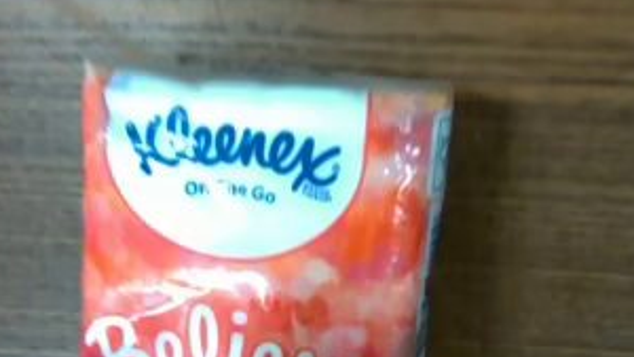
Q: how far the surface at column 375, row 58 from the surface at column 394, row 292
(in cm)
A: 4.4 centimeters.
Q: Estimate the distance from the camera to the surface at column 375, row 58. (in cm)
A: 12.2 centimeters.
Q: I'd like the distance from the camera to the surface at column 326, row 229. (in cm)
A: 9.8 centimeters.
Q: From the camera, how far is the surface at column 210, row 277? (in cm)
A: 10.3 centimeters.
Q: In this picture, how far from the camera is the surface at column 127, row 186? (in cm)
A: 10.3 centimeters.
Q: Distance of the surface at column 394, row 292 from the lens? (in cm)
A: 10.0 centimeters.
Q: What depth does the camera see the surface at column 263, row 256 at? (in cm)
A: 10.1 centimeters.
